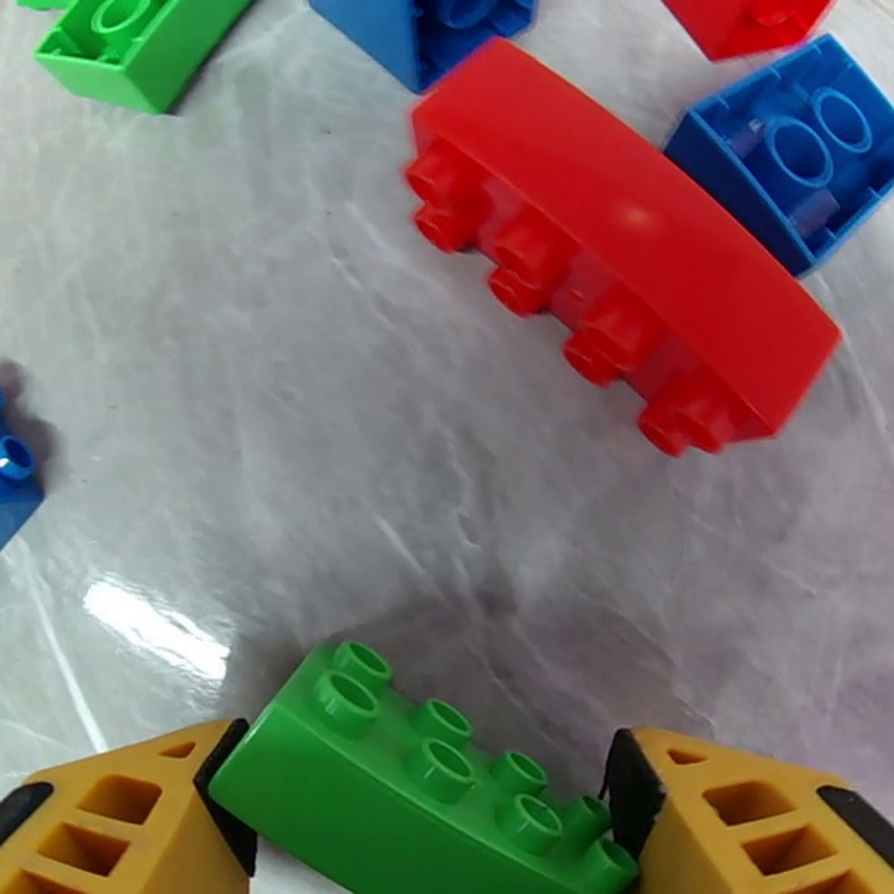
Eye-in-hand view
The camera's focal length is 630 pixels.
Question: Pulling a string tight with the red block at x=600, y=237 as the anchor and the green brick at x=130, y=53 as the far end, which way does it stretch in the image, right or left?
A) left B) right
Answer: A) left

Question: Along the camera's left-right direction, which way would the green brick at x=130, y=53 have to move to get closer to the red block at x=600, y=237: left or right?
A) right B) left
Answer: A) right

